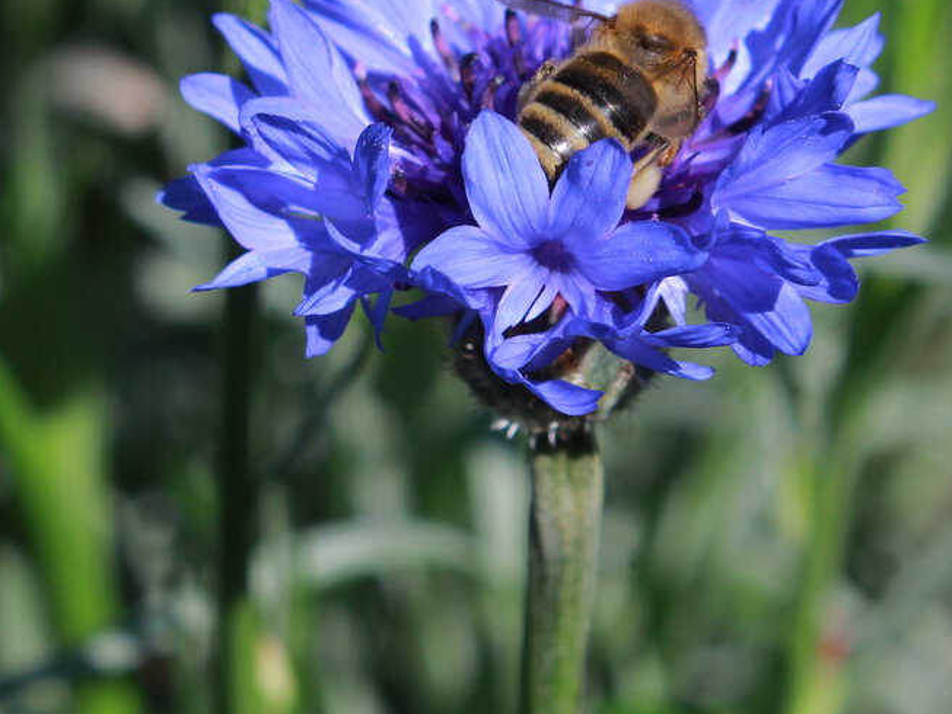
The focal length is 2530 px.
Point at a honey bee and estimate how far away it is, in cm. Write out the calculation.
Pixel: (618, 86)
Edge pixels: (527, 137), (706, 37)
Span in pixels = sqrt((706 - 527)^2 + (137 - 37)^2) = 205 px
Real span: about 1.2 cm
Distance = focal length * real span / span in pixels = 2530 * 1.2 / 205 = 14.8 cm
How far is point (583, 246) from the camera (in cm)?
13.5
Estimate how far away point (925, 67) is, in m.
0.187
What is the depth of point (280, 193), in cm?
13.9
